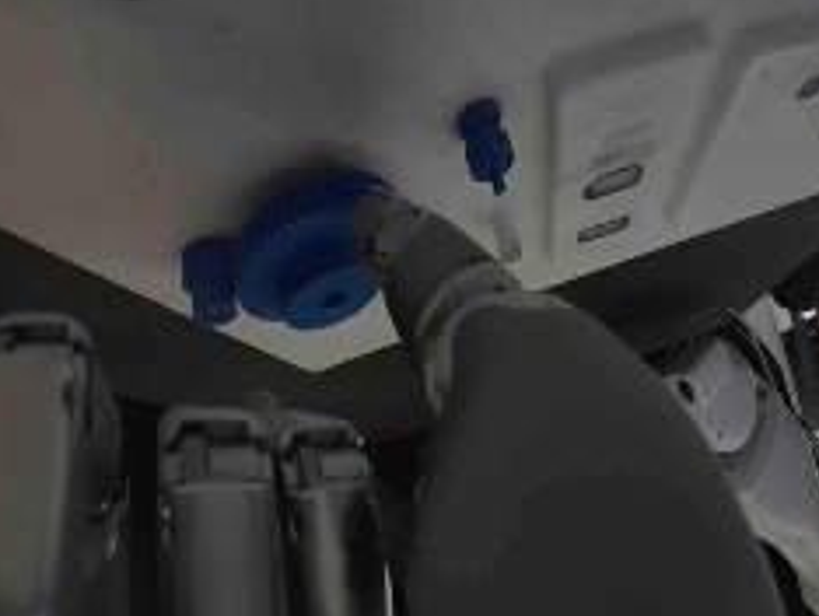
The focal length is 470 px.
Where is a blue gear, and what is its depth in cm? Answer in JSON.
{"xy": [295, 267], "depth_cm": 15.1}
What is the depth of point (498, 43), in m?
0.108
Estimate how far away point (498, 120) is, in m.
0.129
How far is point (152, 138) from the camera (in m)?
0.107
